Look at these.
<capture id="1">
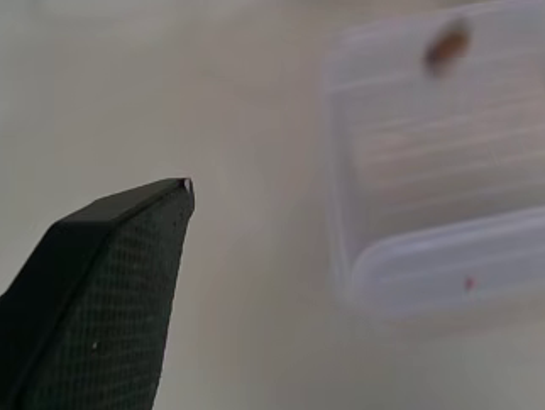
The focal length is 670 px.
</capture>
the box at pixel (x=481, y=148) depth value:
259 mm
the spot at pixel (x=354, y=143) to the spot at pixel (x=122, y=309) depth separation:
196 mm
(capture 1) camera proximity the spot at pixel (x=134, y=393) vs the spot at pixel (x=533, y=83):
the spot at pixel (x=134, y=393)
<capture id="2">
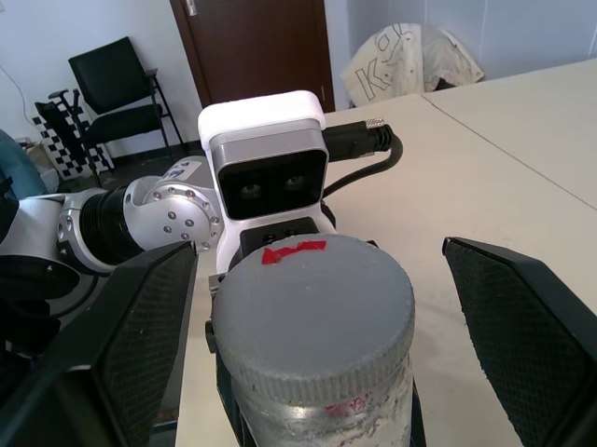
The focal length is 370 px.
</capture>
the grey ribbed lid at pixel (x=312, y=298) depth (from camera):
82 mm
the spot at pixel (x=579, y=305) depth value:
64 mm
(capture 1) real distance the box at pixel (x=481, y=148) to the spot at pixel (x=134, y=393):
206 mm
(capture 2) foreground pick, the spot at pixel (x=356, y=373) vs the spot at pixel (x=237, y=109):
the spot at pixel (x=356, y=373)
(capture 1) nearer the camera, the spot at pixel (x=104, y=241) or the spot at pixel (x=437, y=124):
the spot at pixel (x=104, y=241)
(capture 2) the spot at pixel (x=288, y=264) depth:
91 mm
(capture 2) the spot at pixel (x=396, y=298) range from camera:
79 mm
